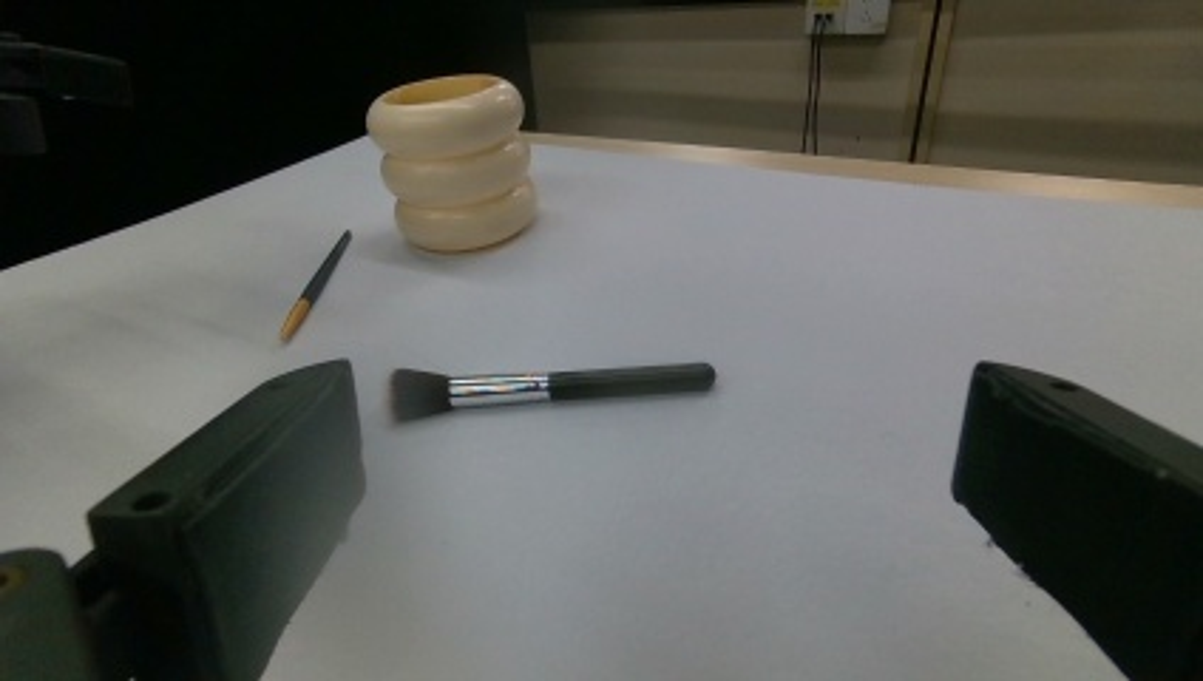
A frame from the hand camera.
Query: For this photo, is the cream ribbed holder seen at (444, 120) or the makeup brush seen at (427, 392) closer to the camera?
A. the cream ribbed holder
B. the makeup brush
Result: B
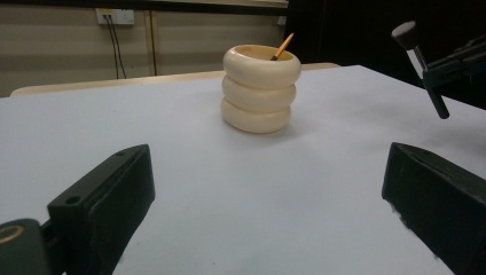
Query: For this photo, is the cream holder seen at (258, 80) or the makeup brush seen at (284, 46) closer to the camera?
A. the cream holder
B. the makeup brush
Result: A
